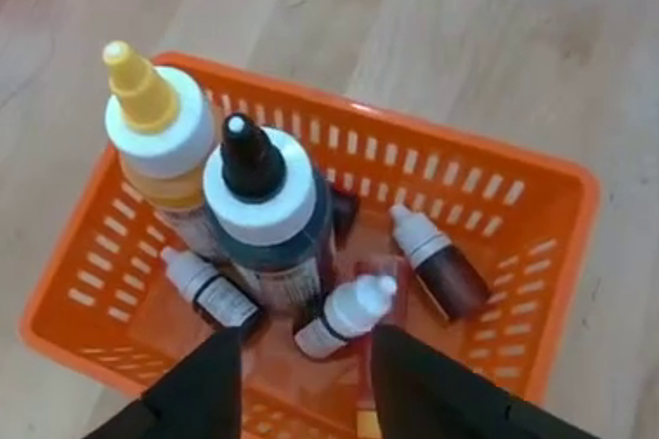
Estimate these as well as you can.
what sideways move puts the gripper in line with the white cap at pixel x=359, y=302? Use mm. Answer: 25 mm right.
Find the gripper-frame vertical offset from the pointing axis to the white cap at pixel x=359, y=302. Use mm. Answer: 24 mm down.
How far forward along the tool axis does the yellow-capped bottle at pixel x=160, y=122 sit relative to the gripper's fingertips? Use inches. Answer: ~1.8 in.
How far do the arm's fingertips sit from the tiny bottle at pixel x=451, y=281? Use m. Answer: ~0.109 m.
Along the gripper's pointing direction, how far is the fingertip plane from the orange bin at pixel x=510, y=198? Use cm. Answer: ~9.0 cm.
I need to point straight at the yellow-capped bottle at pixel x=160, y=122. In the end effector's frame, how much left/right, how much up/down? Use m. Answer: 0.033 m left; 0.036 m up.
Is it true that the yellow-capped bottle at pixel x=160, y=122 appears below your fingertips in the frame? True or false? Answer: False.
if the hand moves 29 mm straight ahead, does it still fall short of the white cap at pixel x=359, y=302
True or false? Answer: True.
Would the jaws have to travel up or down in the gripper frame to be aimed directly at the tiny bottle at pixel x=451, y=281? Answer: Down.
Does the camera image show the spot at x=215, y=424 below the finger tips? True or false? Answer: True.
